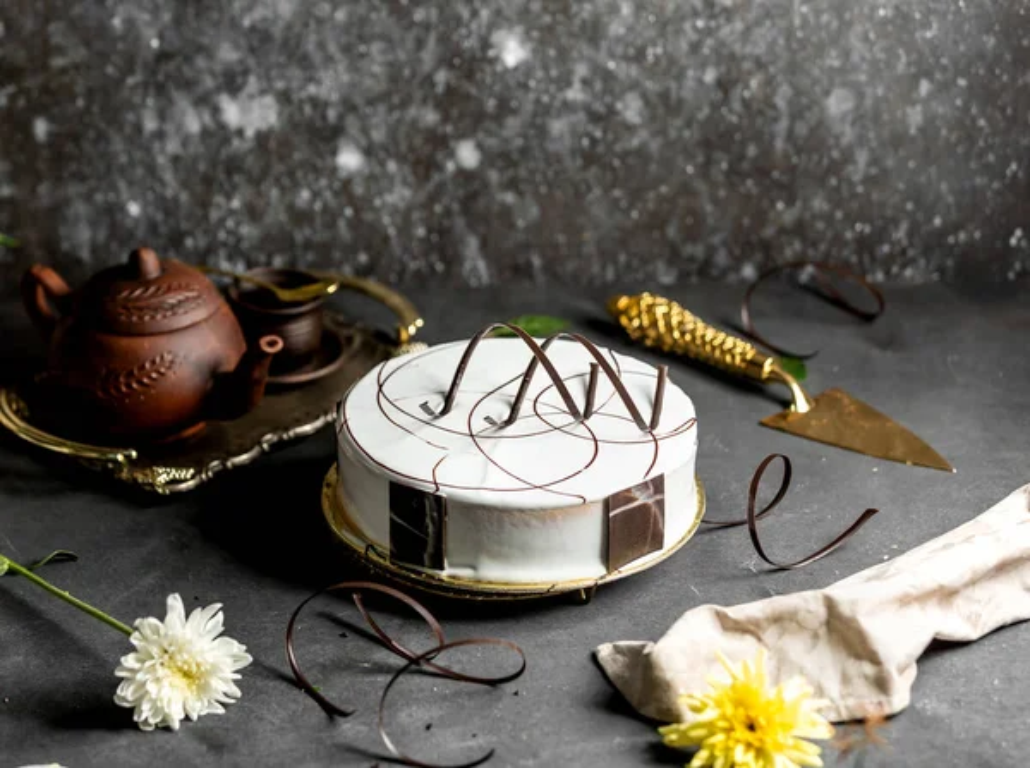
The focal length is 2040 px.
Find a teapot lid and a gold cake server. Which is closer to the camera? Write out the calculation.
Teapot lid: at (148, 296), depth: about 124.2 cm
Gold cake server: at (759, 366), depth: about 137.0 cm
Comparison: 124.2 < 137.0
Answer: teapot lid
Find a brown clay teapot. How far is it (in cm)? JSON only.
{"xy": [143, 347], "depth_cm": 123.9}
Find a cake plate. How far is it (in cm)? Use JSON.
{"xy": [478, 586], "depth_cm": 109.8}
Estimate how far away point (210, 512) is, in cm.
123.0
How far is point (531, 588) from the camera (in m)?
1.10
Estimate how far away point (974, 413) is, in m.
1.34
